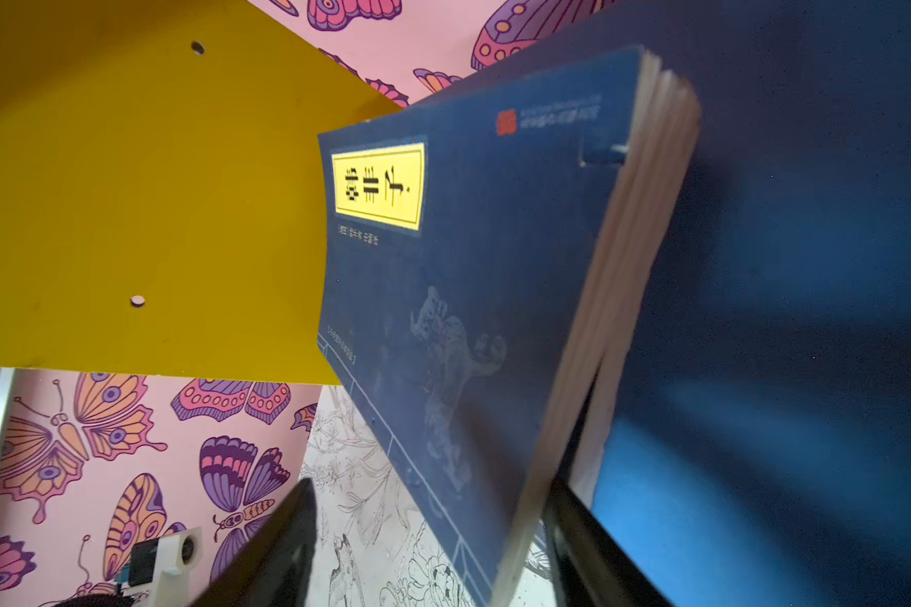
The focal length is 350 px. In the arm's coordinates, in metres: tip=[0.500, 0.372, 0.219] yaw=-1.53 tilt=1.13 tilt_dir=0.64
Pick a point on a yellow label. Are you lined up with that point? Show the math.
Yellow label: pixel (379, 176)
Spot straight below the gripper: (466, 492)
Offset right in the image ≈ -0.027 m
Offset up in the image ≈ 0.117 m
Image right, in the arm's axes = (cos(yaw), sin(yaw)) = (cos(-1.53), sin(-1.53)) = (0.041, -0.999)
Image up, in the arm's axes = (-sin(yaw), cos(yaw)) = (0.999, 0.041)
Move = offset right * image right + offset up * image up = -0.027 * (0.041, -0.999) + 0.117 * (0.999, 0.041) = (0.116, 0.032) m
Target = tip + move = (0.500, 0.372) + (0.116, 0.032) = (0.616, 0.404) m
Length of the move = sqrt(0.116^2 + 0.032^2) = 0.120 m
Lined up (within 0.02 m)? 0.120 >= 0.02, so no
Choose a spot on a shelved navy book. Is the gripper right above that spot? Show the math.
Shelved navy book: pixel (503, 195)
Spot straight below the gripper: (466, 492)
Offset right in the image ≈ 0.036 m
Offset up in the image ≈ 0.072 m
Image right, in the arm's axes = (cos(yaw), sin(yaw)) = (cos(-1.53), sin(-1.53)) = (0.041, -0.999)
Image up, in the arm's axes = (-sin(yaw), cos(yaw)) = (0.999, 0.041)
Move = offset right * image right + offset up * image up = 0.036 * (0.041, -0.999) + 0.072 * (0.999, 0.041) = (0.073, -0.033) m
Target = tip + move = (0.500, 0.372) + (0.073, -0.033) = (0.573, 0.339) m
Length of the move = sqrt(0.073^2 + (-0.033)^2) = 0.080 m
Lined up (within 0.02 m)? 0.080 >= 0.02, so no
